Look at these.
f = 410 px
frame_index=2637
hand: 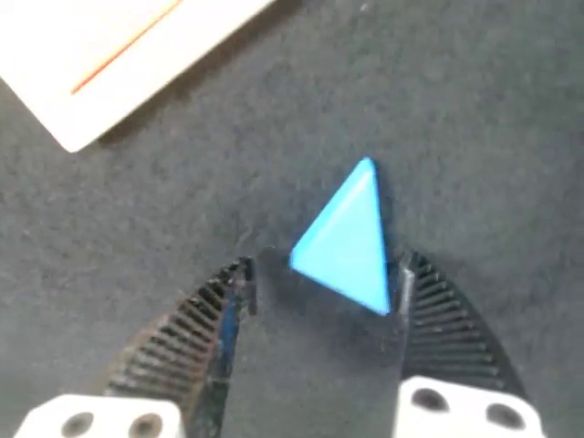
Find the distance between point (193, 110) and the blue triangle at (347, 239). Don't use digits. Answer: five centimetres
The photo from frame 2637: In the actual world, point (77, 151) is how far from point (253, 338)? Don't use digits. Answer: eight centimetres
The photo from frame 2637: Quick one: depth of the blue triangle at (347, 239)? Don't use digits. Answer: twelve centimetres
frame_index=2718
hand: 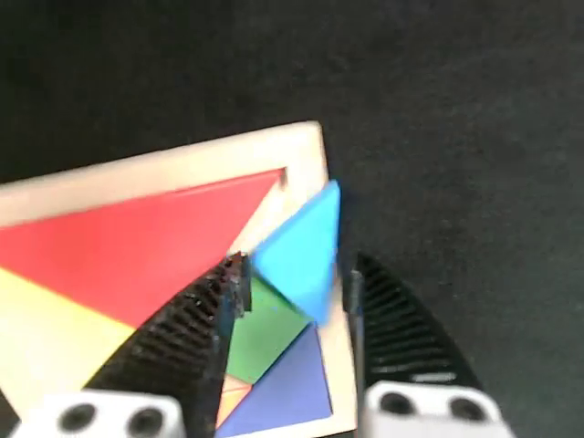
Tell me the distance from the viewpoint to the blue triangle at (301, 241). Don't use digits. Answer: thirteen centimetres
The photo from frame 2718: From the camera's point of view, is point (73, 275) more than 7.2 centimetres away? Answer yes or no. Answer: yes
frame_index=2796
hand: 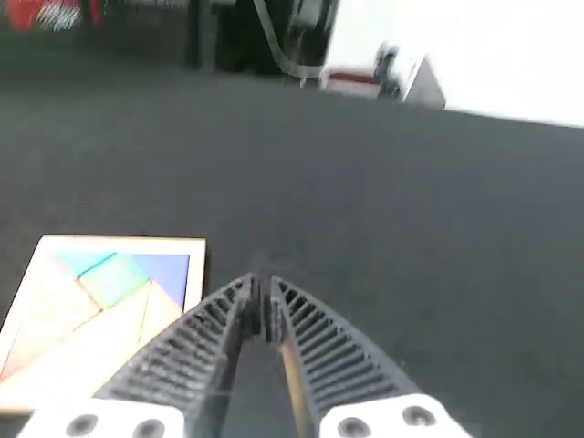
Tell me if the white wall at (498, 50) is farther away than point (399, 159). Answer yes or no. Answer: yes
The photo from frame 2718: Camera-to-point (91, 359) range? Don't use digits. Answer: fifteen centimetres
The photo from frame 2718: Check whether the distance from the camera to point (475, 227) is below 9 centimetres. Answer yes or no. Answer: no
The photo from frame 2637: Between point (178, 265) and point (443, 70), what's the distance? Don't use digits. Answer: ten centimetres
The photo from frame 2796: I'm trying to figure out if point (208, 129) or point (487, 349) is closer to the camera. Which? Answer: point (487, 349)
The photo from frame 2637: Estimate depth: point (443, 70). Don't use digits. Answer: ten centimetres
